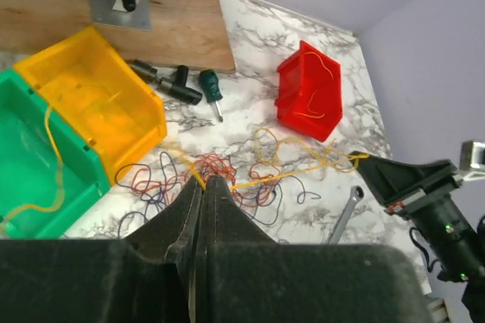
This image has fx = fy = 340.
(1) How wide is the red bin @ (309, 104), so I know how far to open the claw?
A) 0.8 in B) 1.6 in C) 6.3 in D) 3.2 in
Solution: C
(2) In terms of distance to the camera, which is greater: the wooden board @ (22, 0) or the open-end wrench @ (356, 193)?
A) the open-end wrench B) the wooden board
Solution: A
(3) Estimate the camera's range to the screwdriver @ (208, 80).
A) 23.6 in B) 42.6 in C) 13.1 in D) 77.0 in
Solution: A
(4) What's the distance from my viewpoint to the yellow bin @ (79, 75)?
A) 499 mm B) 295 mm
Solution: A
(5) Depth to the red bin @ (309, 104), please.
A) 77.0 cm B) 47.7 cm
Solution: A
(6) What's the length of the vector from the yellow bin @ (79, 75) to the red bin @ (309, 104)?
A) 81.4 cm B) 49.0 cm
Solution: B
